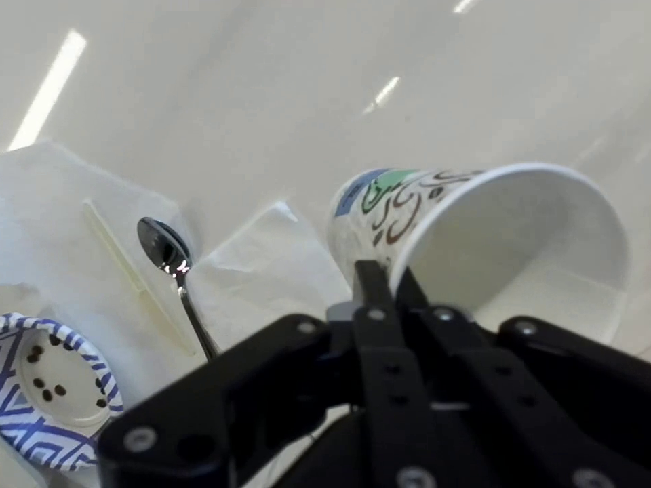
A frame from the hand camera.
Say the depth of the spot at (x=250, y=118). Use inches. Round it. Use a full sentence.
The range from the camera to the spot at (x=250, y=118) is 13 in.
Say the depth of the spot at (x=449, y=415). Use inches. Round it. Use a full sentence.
The range from the camera to the spot at (x=449, y=415) is 4 in.
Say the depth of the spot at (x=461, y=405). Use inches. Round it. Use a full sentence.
The range from the camera to the spot at (x=461, y=405) is 4 in.
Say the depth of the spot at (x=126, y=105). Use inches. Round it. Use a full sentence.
The range from the camera to the spot at (x=126, y=105) is 14 in.
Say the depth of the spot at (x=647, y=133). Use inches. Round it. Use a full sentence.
The range from the camera to the spot at (x=647, y=133) is 12 in.
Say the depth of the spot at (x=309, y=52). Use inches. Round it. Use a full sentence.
The range from the camera to the spot at (x=309, y=52) is 12 in.
